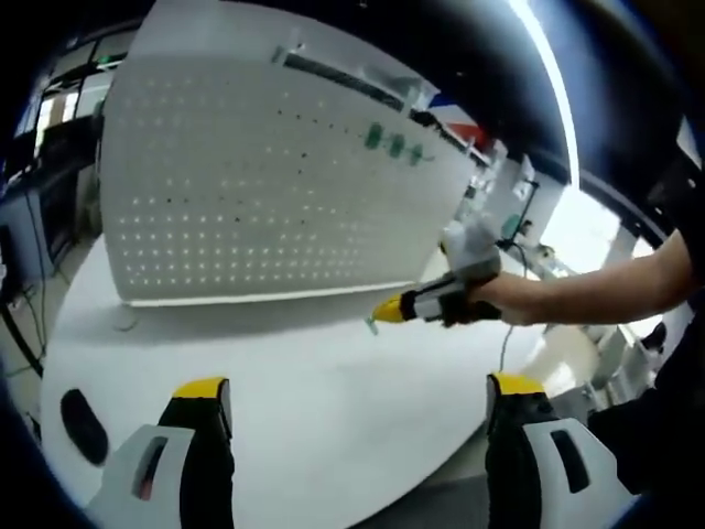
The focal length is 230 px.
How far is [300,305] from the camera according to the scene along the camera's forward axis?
0.428 m

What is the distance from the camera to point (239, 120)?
217mm

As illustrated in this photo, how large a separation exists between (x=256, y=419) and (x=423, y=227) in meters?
0.495

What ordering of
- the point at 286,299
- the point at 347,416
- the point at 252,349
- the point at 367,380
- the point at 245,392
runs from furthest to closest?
the point at 286,299, the point at 367,380, the point at 252,349, the point at 347,416, the point at 245,392

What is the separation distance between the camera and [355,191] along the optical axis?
371mm

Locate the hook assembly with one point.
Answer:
(372, 325)

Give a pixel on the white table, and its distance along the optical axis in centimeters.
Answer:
(331,386), 30.4 centimeters

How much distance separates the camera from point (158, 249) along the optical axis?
24.5cm

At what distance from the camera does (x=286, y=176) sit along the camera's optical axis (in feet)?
0.982

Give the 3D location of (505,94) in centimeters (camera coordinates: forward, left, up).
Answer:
(224.6, -225.2, 264.8)

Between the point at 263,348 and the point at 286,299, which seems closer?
the point at 263,348

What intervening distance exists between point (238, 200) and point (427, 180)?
1.177ft

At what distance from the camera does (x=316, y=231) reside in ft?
1.253

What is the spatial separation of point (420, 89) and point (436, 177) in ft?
9.115

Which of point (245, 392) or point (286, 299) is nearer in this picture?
point (245, 392)

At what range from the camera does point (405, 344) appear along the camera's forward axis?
429 millimetres

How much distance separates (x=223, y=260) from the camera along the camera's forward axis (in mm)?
318

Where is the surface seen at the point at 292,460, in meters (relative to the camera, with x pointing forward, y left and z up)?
(0.193, 0.073, -0.217)

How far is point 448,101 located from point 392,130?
14.367ft
